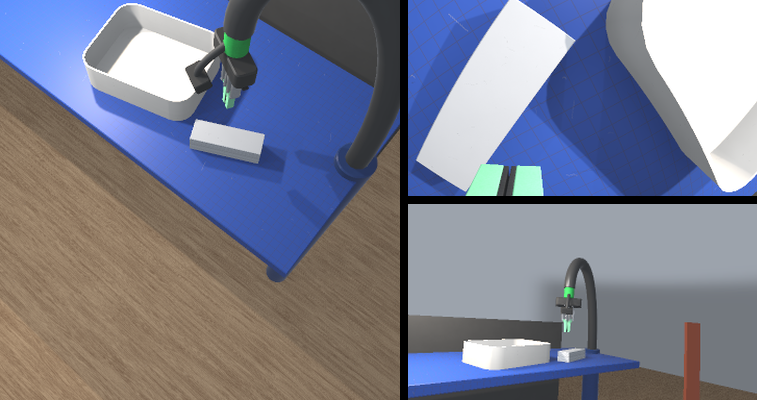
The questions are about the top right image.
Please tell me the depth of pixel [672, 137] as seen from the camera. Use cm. Its depth is about 23.7 cm.
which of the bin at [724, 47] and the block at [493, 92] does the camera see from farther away My answer is the bin.
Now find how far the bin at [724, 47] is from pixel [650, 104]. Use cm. 11.2 cm
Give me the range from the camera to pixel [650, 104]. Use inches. I'd say 8.7 in.
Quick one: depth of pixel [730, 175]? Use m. It's about 0.206 m away.
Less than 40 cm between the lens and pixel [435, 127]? yes
